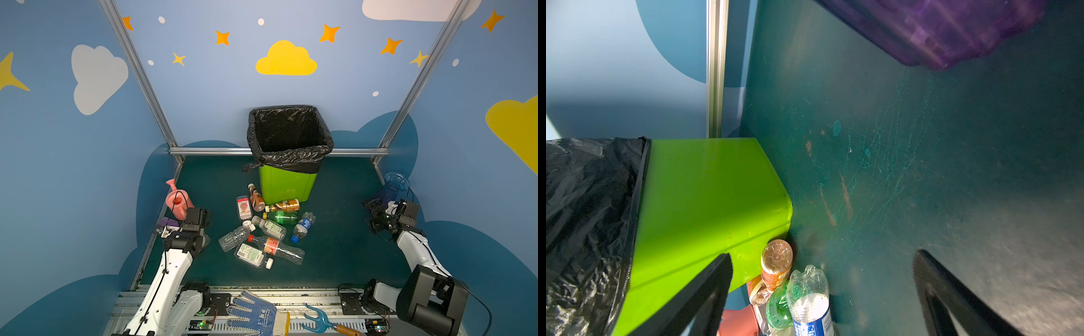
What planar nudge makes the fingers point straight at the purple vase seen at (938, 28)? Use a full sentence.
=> Lining up the fingers on the purple vase seen at (938, 28) means moving them 5.9 centimetres right and 9.7 centimetres up.
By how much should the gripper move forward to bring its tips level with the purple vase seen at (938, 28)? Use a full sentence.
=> Along the gripper's pointing direction, the purple vase seen at (938, 28) lies ahead of the fingertips by 4.1 centimetres.
